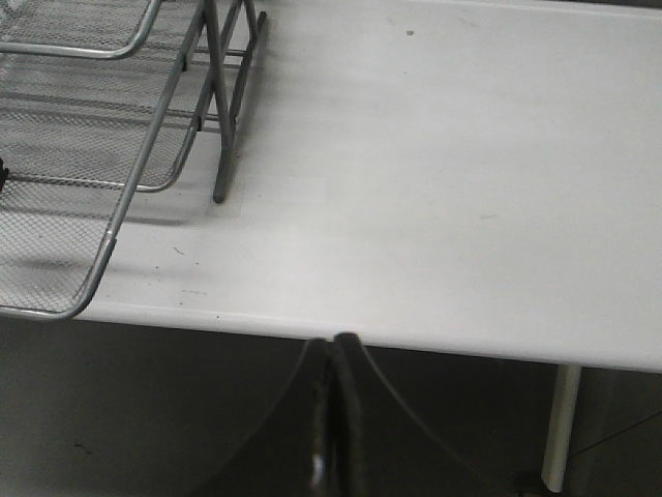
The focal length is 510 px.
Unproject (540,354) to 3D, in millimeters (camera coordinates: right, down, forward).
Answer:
(164, 91, 395)

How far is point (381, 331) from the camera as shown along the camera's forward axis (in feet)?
1.31

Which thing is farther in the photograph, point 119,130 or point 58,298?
point 119,130

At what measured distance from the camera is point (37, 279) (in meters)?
0.42

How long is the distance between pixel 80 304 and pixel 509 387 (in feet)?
3.00

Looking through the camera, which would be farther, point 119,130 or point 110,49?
point 119,130

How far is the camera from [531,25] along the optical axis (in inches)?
24.33

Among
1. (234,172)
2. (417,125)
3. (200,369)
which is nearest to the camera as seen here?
(234,172)

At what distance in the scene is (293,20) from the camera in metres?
0.61

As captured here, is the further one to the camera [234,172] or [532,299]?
[234,172]

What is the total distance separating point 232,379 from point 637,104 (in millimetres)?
855

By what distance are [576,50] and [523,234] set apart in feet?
0.93

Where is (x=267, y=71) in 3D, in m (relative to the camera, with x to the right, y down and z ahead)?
(-0.067, -0.181, 0.563)

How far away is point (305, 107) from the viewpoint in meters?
0.54

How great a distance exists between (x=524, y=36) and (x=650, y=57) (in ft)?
0.47

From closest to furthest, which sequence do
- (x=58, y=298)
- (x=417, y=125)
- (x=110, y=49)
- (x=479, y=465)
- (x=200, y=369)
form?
(x=110, y=49), (x=58, y=298), (x=417, y=125), (x=479, y=465), (x=200, y=369)

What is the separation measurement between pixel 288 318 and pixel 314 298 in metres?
0.03

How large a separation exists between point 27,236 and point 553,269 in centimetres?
44.9

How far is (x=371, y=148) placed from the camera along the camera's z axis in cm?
50.5

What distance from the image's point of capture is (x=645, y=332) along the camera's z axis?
0.40m

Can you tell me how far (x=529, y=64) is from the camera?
580 millimetres

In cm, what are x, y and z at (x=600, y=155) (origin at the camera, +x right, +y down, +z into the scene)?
(26.8, -7.9, 50.6)

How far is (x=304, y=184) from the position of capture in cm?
47.8
